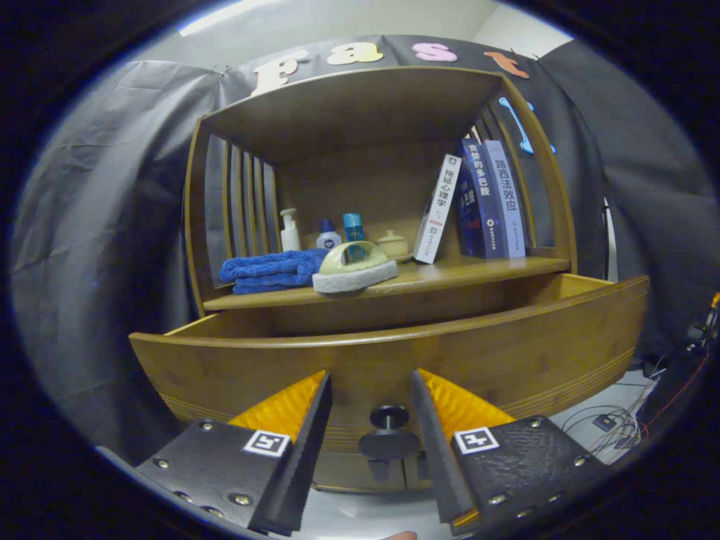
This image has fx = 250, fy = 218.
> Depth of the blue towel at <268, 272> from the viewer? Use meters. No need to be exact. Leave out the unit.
0.35
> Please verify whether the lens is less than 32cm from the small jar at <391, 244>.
no
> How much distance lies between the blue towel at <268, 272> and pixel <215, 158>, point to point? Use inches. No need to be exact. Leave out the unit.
29
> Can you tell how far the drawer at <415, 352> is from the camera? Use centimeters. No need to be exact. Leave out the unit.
13
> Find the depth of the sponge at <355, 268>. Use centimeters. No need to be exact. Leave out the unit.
28
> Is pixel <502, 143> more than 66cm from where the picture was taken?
no
